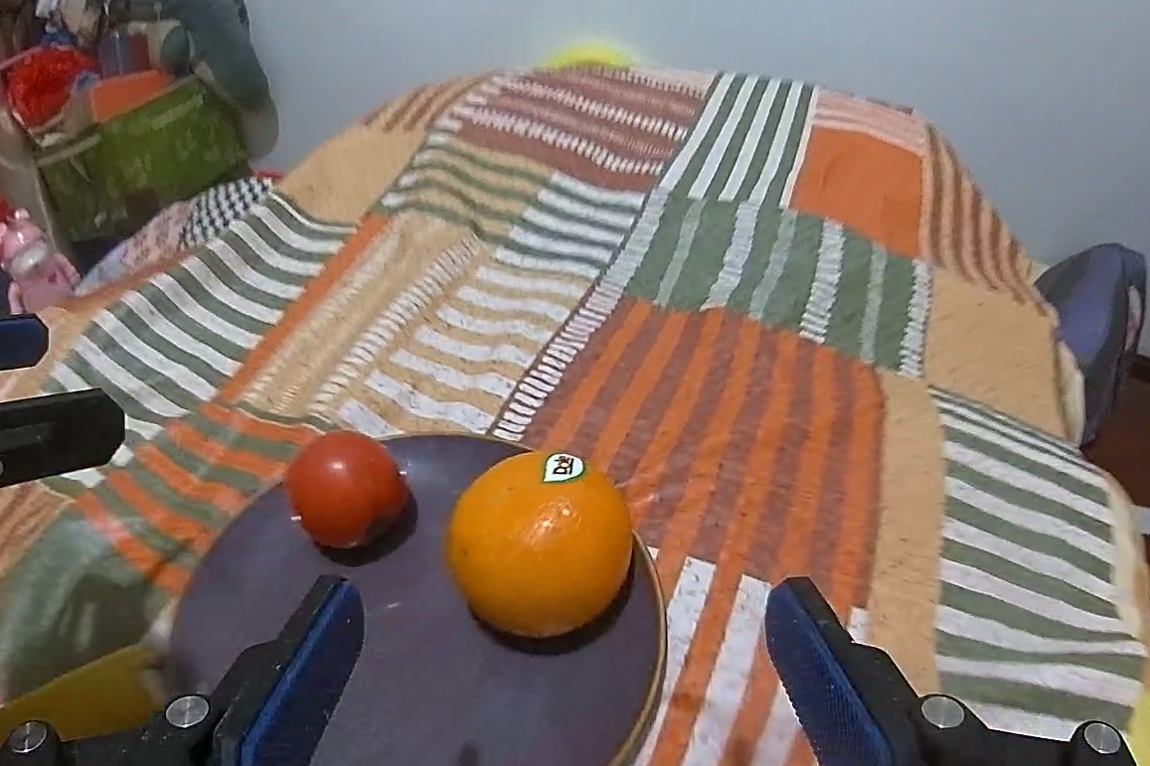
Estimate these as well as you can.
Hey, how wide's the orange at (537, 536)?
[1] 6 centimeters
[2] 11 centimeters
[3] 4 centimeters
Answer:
1
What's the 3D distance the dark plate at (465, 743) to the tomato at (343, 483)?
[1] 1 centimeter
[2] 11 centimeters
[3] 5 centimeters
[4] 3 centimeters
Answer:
2
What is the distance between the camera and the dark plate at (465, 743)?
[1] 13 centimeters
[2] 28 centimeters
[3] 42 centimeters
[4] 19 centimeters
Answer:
4
